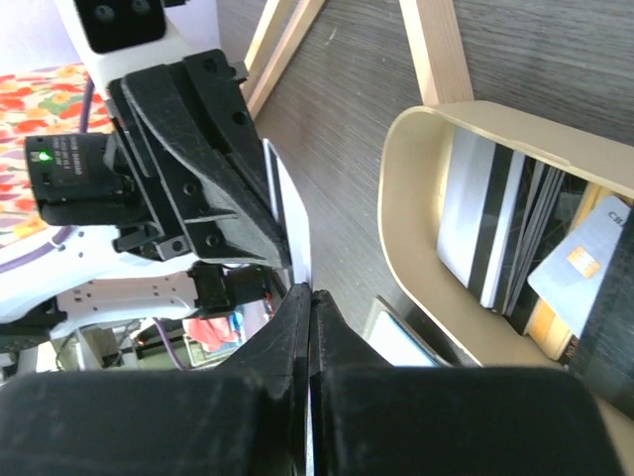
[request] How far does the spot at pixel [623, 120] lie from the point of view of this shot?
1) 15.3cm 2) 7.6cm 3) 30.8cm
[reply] 1) 15.3cm
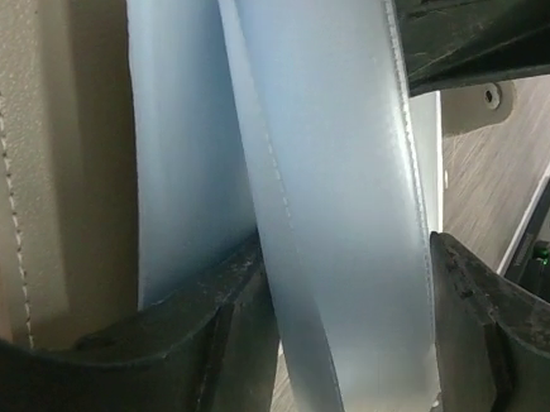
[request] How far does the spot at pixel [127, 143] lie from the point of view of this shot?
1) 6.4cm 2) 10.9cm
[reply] 2) 10.9cm
